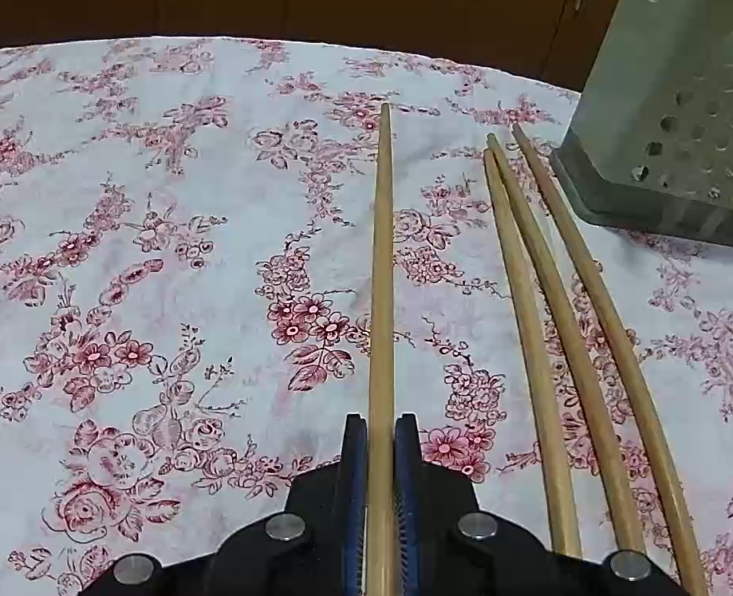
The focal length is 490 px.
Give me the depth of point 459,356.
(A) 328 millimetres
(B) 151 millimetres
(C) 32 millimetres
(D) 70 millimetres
(B)
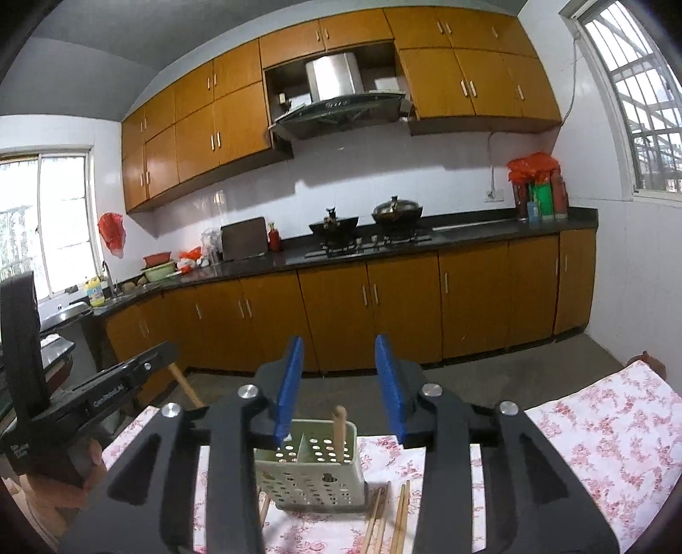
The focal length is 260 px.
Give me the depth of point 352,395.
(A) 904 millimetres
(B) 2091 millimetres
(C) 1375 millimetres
(C)
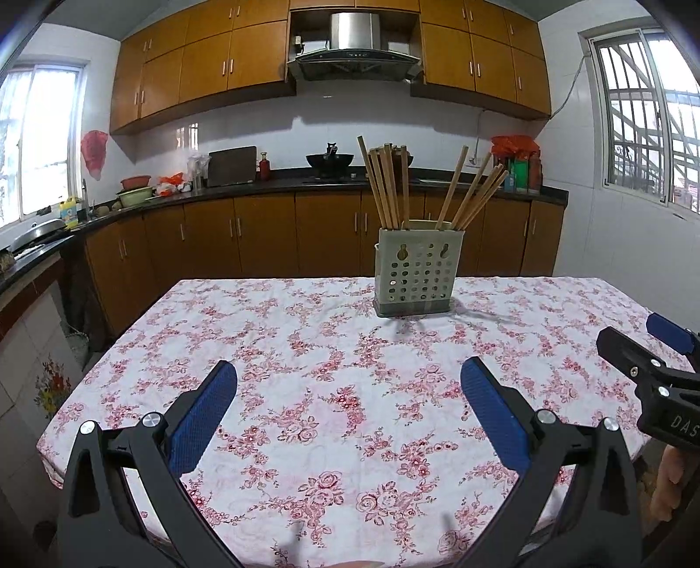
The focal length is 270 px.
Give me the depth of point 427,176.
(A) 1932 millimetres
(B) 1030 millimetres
(A)
